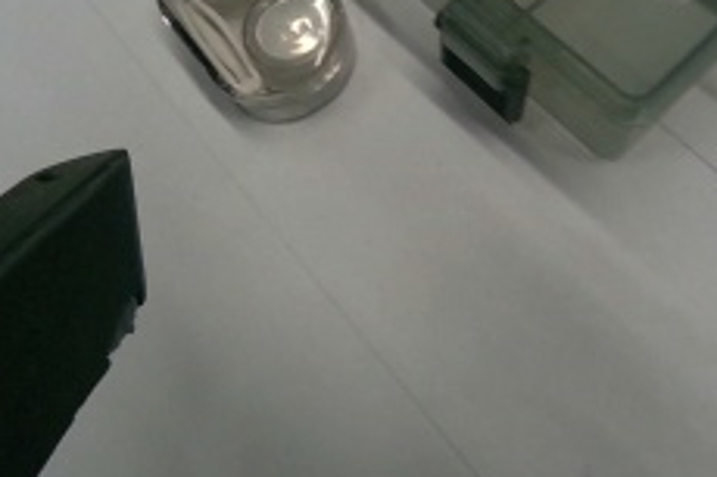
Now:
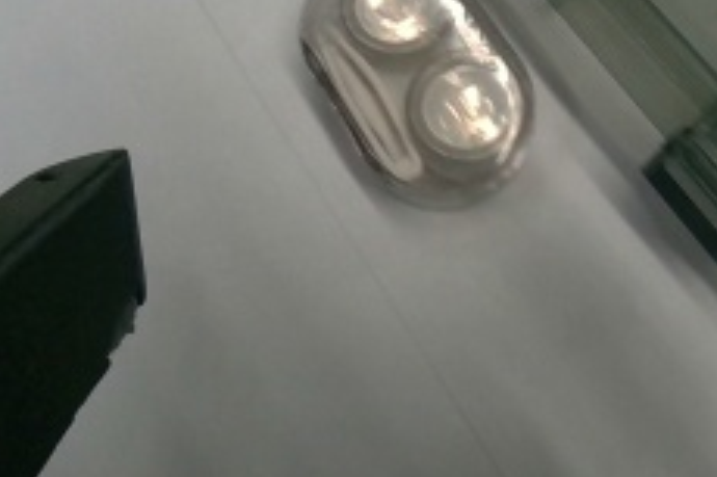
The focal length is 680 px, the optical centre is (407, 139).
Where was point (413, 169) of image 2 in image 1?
[254, 85]
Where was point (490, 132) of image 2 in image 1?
[311, 43]
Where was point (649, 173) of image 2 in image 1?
[445, 59]
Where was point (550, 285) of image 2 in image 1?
[381, 166]
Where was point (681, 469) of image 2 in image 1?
[497, 292]
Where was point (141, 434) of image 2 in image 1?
hidden
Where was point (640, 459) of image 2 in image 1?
[464, 290]
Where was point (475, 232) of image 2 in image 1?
[317, 135]
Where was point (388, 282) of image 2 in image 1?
[249, 185]
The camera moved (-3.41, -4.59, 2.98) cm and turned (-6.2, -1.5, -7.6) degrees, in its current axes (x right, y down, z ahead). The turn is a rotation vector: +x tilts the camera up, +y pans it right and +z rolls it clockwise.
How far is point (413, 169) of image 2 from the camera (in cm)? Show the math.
In image 1: (254, 85)
Lens distortion: small
Without the rotation = (254, 85) rotated by (6.2, 1.5, 7.6) degrees = (284, -8)
Parallax in y = -8 - 169 = -177 px
Pixels from centre = -8 - 139 = -147 px
Depth = (focal length * move down - pixels from centre * move ahead) / parallax = (680 * (-4.59) - (-147) * 2.98) / (-177) = (-3121.2 - (-438.06)) / (-177) = -2683.14 / (-177) = 15.2 cm
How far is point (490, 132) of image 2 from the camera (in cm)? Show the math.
In image 1: (311, 43)
Lens distortion: small
Without the rotation = (311, 43) rotated by (6.2, 1.5, 7.6) degrees = (346, -44)
Parallax in y = -44 - 132 = -176 px
Pixels from centre = -44 - 139 = -183 px
Depth = (focal length * move down - pixels from centre * move ahead) / parallax = (680 * (-4.59) - (-183) * 2.98) / (-176) = (-3121.2 - (-545.34)) / (-176) = -2575.86 / (-176) = 14.6 cm
